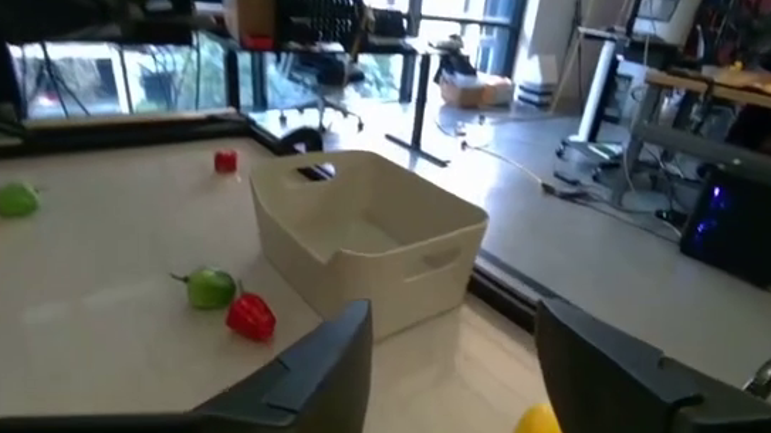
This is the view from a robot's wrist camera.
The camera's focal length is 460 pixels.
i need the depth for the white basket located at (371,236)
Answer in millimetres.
482 mm
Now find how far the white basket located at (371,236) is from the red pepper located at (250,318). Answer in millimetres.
181 mm
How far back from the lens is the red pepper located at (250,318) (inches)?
12.8 in
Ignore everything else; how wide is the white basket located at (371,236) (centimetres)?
21.5 cm
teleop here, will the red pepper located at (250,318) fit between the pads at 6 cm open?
yes
